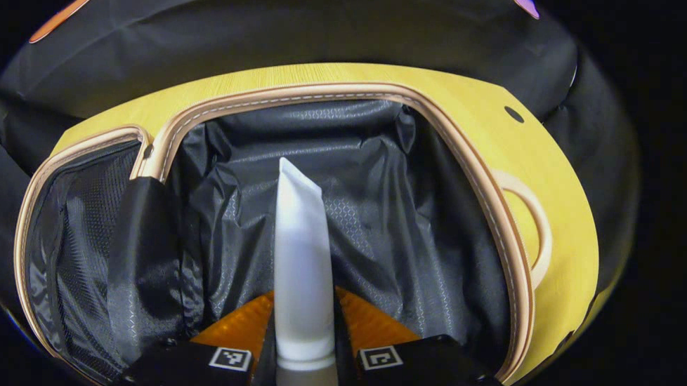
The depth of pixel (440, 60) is 0.335 m.
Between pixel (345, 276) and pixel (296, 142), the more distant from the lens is pixel (296, 142).
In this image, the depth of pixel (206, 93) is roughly 0.238 m.
